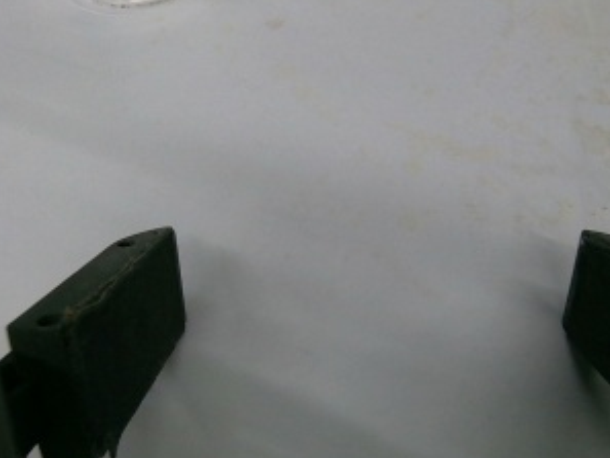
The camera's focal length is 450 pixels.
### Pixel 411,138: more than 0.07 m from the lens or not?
yes

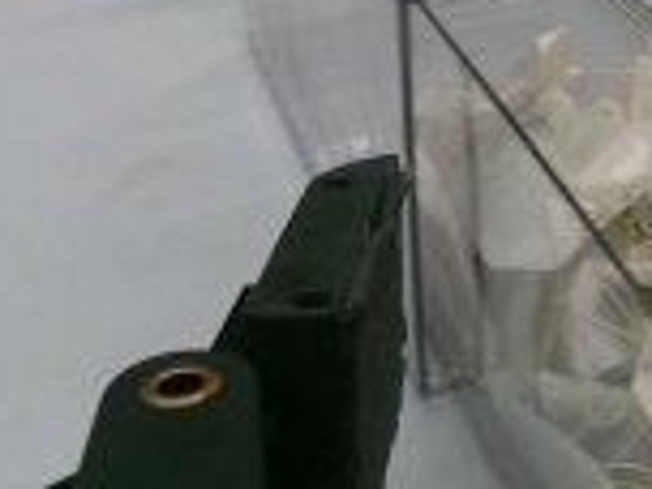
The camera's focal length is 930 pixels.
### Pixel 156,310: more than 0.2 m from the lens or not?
yes

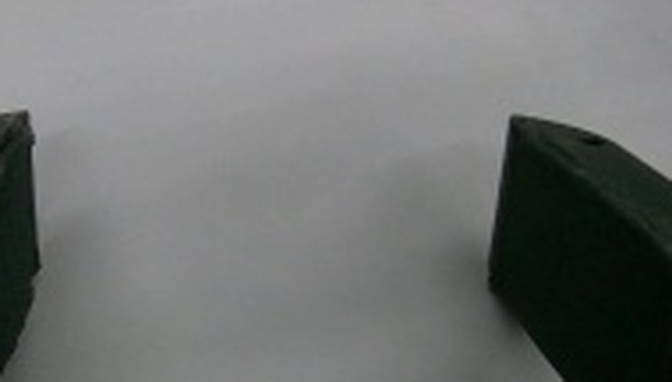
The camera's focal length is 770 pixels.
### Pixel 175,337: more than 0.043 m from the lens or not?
yes

